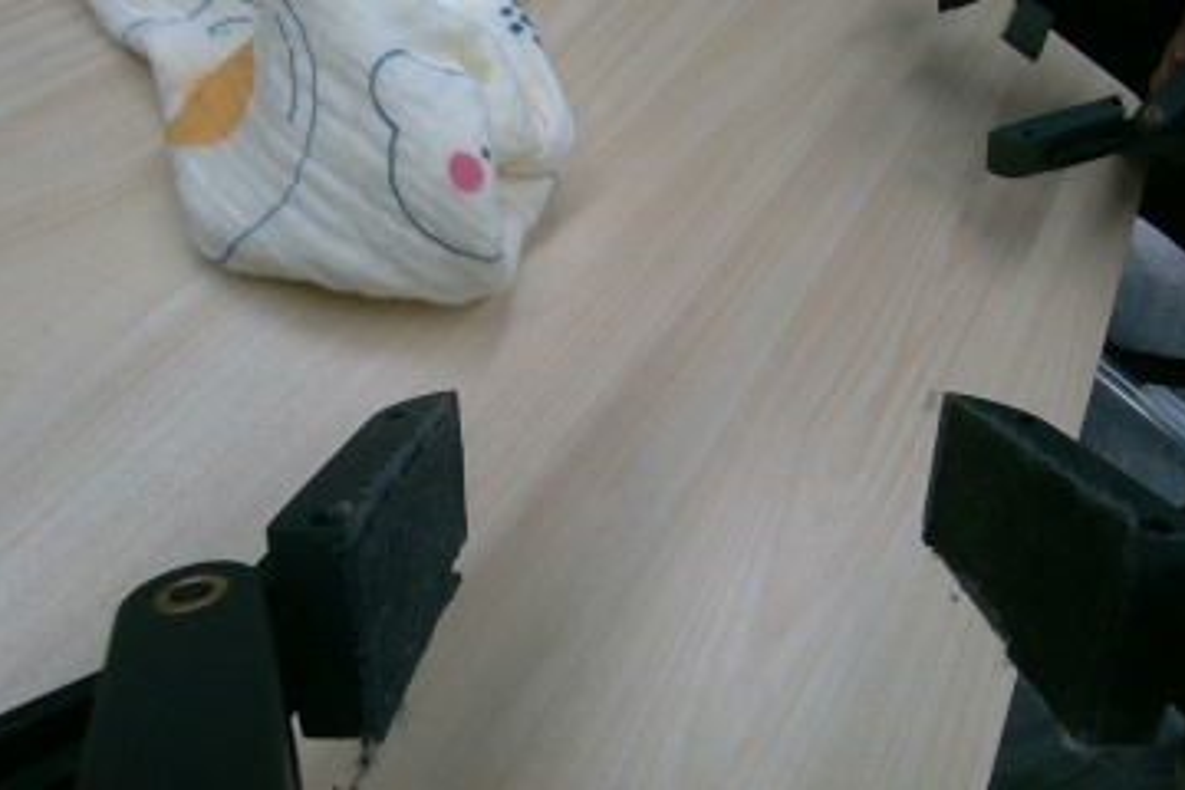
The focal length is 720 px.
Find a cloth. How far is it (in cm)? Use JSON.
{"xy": [347, 149], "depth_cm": 15.2}
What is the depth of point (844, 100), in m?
0.283
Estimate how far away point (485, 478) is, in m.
0.170
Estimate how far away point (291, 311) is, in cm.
17.1
